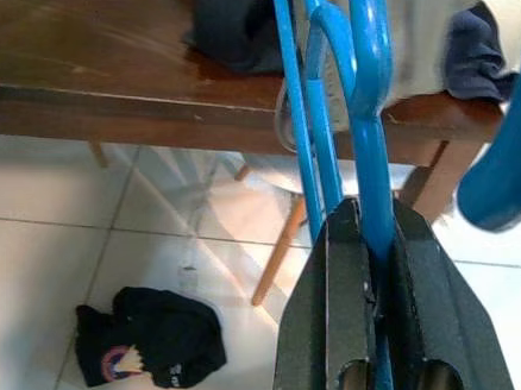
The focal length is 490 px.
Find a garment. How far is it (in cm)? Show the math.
Location: (171, 328)
Edge pixels: (78, 336), (220, 338)
Span in the image = sqrt((220 - 78)**2 + (338 - 336)**2) = 142 px
Actual span ~ 24.5 cm
Depth = focal length * actual span / span in the image = 490 * 24.5 / 142 = 84.5 cm
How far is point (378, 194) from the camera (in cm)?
8.5
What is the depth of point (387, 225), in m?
0.09
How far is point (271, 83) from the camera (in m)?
0.42
